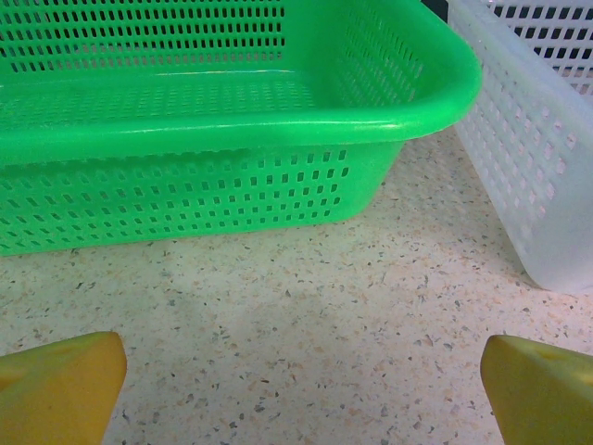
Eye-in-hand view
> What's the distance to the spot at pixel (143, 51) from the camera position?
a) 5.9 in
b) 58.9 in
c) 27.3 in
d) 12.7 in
d
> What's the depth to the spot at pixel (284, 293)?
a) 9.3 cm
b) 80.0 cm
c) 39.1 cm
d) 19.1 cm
d
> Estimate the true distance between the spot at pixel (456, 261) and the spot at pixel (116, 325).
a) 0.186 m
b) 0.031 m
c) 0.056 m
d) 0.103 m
a
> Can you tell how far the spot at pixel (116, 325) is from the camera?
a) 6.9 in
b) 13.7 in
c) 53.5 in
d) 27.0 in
a
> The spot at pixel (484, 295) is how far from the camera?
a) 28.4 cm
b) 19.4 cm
b
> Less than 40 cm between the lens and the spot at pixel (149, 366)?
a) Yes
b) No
a
